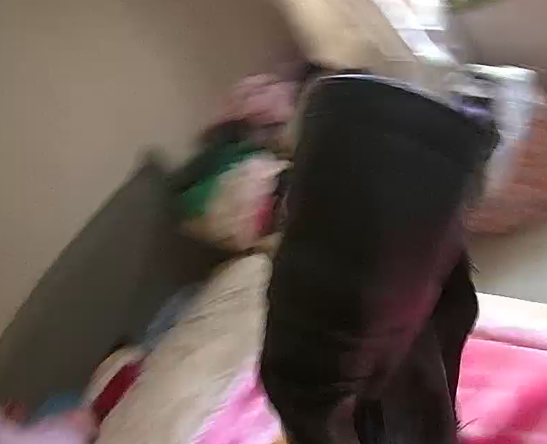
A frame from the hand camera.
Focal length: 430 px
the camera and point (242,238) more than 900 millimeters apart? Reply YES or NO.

YES.

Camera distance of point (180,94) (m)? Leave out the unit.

2.286

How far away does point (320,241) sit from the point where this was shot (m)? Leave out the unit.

0.068

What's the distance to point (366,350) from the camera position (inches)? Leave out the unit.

2.8

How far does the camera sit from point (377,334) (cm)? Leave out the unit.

6.9

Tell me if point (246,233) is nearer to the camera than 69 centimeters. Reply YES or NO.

NO.

